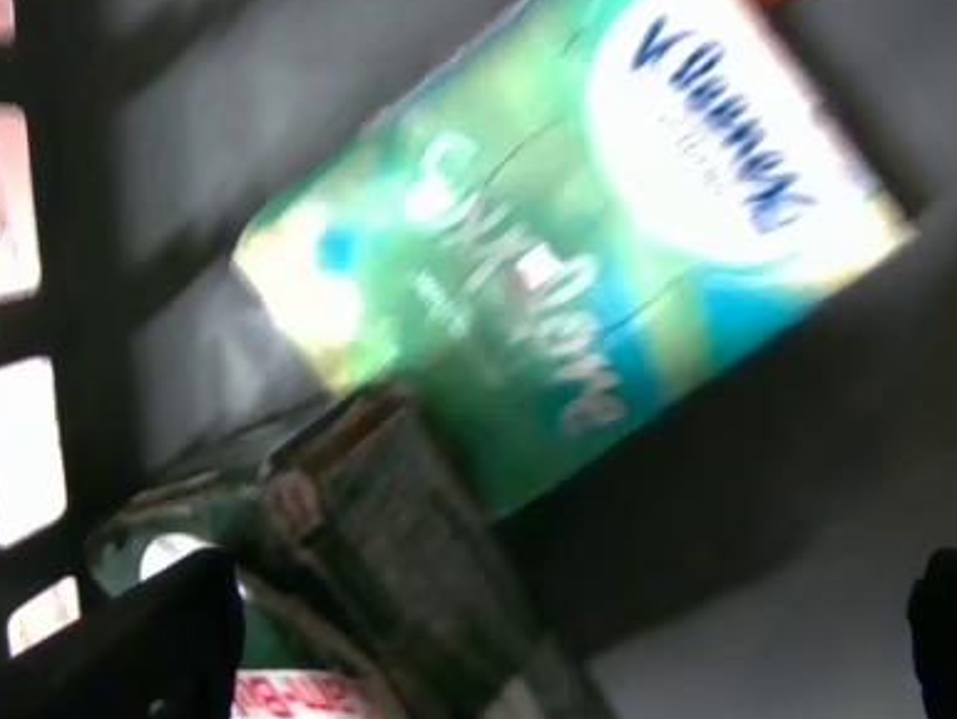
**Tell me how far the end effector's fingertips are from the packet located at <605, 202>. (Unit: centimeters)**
about 4.8 centimetres

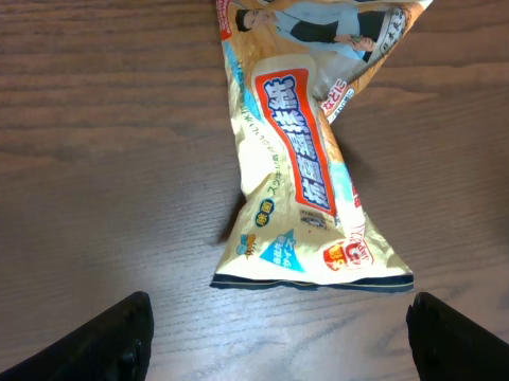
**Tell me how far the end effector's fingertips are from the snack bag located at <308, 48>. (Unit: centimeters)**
about 12.9 centimetres

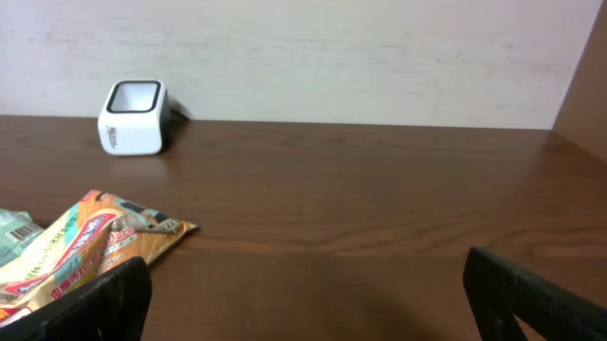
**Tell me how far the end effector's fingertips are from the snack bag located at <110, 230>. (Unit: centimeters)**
about 25.5 centimetres

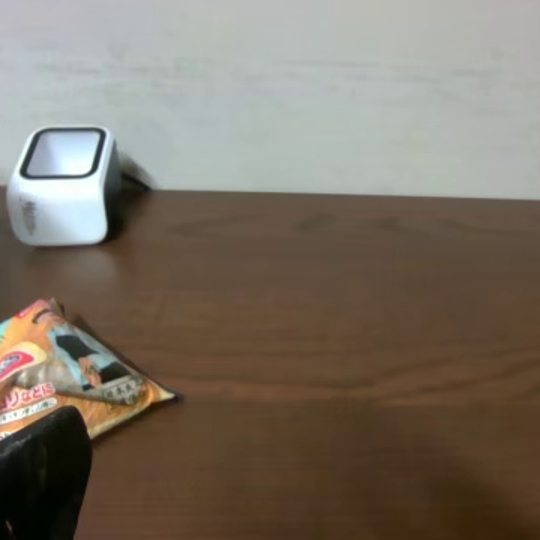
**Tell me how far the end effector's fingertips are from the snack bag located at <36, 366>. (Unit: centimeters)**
about 25.2 centimetres

